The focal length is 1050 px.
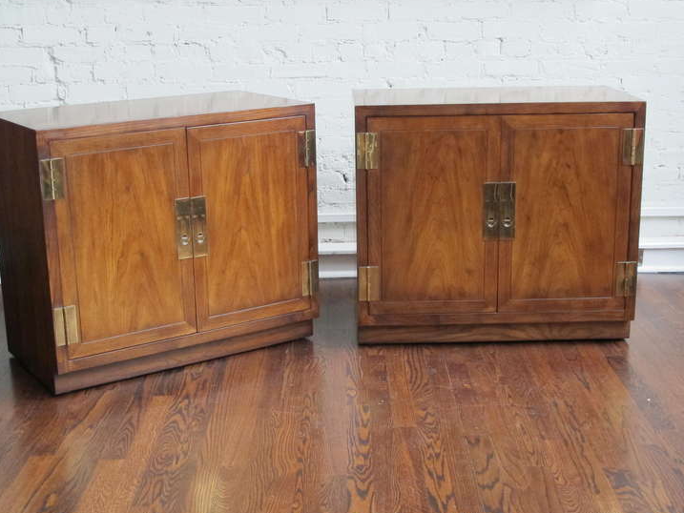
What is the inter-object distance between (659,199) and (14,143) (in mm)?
2795

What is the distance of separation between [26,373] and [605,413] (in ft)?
6.19

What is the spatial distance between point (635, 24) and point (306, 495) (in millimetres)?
2715

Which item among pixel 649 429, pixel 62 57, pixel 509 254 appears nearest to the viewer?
pixel 649 429

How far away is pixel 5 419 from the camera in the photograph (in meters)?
3.14

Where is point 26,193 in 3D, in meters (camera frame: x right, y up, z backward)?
(-0.97, 0.20, -3.23)

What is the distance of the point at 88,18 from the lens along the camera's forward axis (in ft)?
14.2

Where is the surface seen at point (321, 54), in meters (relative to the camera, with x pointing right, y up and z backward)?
(-0.09, 0.85, -4.42)

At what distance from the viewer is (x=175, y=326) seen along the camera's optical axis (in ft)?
11.4

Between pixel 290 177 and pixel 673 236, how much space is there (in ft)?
6.50

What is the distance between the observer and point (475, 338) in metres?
3.71

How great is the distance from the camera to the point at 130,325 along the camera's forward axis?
133 inches

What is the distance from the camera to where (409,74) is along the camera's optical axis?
14.6 feet

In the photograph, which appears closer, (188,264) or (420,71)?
(188,264)

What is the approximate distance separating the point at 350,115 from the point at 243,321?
127 centimetres

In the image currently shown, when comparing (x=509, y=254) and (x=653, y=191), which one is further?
(x=653, y=191)

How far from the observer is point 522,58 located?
443 centimetres

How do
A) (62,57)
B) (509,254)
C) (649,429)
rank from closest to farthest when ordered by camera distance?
1. (649,429)
2. (509,254)
3. (62,57)

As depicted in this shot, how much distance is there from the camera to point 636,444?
9.54ft

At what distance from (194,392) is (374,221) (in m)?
0.83

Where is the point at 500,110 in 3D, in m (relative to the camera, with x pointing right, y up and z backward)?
(0.52, 0.48, -3.47)

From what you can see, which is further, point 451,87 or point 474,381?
point 451,87

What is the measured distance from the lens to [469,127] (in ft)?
11.4
